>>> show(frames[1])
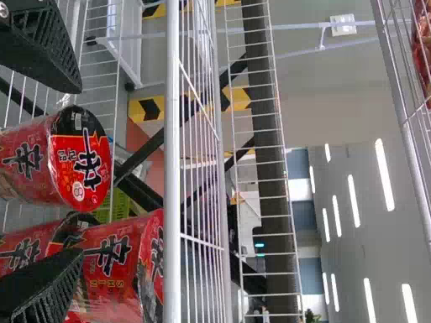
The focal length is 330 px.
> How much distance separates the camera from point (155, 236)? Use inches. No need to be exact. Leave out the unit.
14
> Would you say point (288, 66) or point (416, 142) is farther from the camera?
point (288, 66)
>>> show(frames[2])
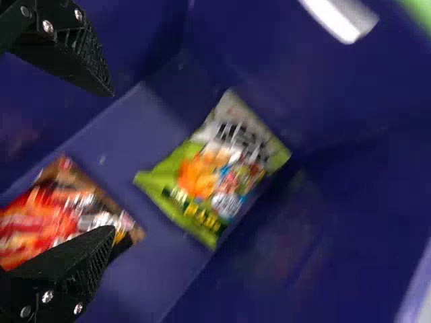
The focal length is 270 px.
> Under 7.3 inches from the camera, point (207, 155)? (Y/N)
N.
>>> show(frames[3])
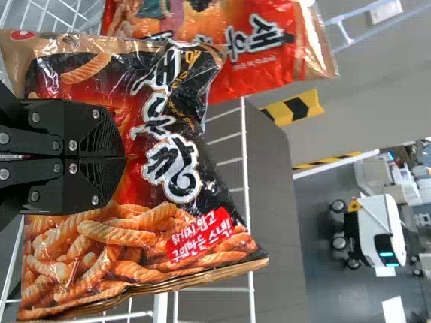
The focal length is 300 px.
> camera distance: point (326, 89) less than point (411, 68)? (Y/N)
N.
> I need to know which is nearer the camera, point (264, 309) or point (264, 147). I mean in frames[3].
point (264, 309)
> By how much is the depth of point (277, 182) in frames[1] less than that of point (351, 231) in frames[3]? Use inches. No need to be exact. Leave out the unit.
109
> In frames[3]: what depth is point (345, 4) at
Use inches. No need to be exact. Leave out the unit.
58
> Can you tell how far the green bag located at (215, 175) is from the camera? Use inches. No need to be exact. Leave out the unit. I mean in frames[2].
16
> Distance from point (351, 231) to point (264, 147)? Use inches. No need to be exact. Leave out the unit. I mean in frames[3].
111
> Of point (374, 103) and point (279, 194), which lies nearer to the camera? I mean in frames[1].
point (279, 194)
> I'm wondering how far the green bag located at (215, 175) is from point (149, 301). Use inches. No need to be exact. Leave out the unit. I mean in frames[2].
8
